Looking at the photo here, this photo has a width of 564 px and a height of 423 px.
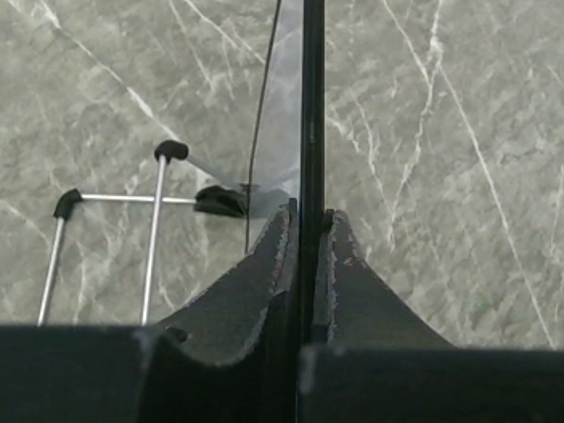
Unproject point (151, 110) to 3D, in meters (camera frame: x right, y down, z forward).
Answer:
(-0.106, -0.084, 0.524)

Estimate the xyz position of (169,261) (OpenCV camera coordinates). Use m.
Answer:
(-0.083, 0.036, 0.489)

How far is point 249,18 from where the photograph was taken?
568mm

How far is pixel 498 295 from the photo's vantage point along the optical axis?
52.6 centimetres

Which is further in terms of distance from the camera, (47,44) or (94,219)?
(47,44)

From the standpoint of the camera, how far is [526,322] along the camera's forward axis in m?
0.522

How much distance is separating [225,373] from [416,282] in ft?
1.596

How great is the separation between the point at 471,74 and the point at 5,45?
415 millimetres

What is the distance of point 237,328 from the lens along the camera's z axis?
82 millimetres

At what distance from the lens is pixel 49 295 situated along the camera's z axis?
46.6 centimetres

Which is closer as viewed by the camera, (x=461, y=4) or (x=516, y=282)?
(x=516, y=282)

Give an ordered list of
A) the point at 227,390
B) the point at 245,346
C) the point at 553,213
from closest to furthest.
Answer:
1. the point at 227,390
2. the point at 245,346
3. the point at 553,213

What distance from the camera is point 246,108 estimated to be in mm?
540

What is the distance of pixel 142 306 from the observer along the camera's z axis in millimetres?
475

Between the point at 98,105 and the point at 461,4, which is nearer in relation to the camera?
the point at 98,105

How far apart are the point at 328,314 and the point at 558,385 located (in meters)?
0.056

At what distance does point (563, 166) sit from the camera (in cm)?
57.8

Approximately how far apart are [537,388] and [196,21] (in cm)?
56.3

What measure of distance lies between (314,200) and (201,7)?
0.471 metres

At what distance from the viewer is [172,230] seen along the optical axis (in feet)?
1.629

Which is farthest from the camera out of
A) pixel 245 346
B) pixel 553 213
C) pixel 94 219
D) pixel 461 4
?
pixel 461 4

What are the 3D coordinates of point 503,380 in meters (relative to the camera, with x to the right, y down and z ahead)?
(0.011, 0.009, 0.032)

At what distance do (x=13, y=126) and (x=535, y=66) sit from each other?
485 mm
